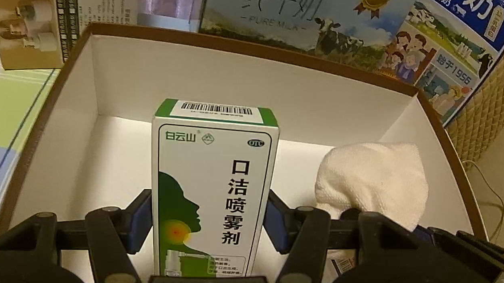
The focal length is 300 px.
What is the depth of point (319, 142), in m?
0.34
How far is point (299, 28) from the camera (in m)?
0.34
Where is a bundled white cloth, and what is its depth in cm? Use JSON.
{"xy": [382, 178], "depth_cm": 16.3}
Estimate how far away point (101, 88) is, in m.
0.28
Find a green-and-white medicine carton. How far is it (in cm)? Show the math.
Position in the image: (213, 153)
Opposite edges: (152, 185), (267, 196)
Span in the image = √((267 - 152)² + (196 - 185)²) = 116 px
Actual span ≈ 5.2 cm
Depth = focal length × actual span / span in the image = 300 × 5.2 / 116 = 13.4 cm
